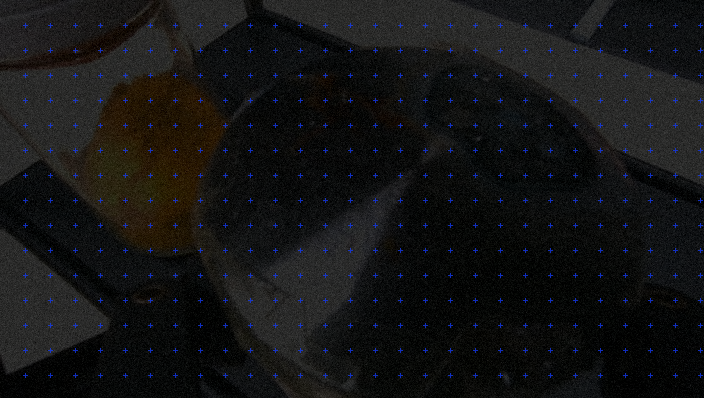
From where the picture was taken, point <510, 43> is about 308 millimetres away.
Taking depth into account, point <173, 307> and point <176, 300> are 2 millimetres apart.
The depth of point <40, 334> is 186 millimetres.
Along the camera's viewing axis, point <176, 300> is 74 millimetres out.
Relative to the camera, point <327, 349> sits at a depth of 59 millimetres.
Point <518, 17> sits 1376 millimetres from the camera.
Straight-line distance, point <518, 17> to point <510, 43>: 1310 millimetres.
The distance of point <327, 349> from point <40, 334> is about 207 millimetres.
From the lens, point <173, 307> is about 72 millimetres away.
